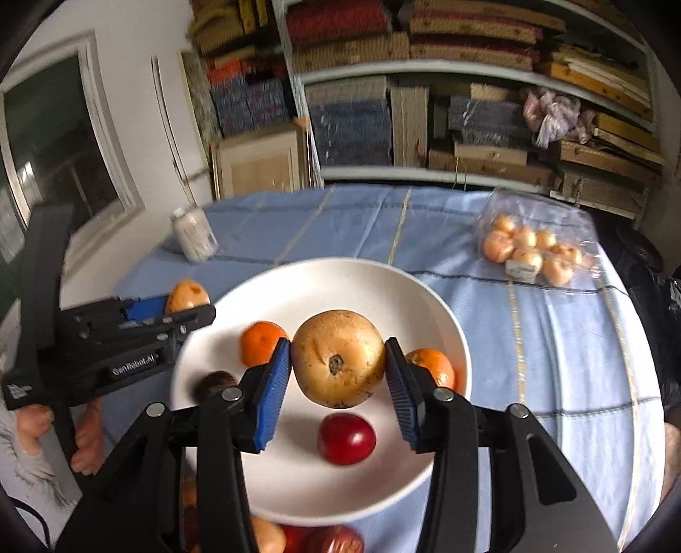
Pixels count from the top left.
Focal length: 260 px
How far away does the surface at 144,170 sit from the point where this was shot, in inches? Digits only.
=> 39.8
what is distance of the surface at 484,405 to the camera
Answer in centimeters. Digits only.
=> 17.5
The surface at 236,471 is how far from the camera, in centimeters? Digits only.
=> 4.7
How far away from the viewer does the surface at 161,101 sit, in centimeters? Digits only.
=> 92.8
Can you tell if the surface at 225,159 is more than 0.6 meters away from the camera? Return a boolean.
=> True
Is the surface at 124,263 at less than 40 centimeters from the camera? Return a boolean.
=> False
